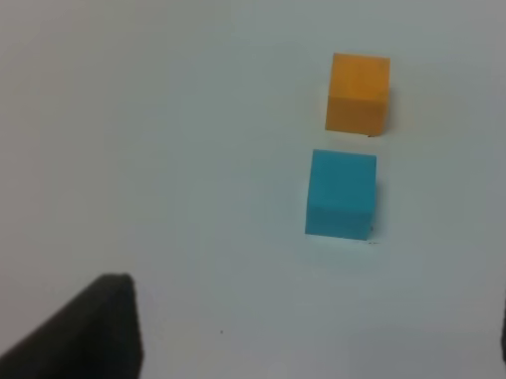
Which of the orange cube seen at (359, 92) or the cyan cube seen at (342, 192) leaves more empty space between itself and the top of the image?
The cyan cube.
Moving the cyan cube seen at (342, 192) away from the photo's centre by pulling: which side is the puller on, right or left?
Right.
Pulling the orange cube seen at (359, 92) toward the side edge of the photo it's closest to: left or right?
Right.
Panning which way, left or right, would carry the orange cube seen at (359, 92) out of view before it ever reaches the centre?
Left.
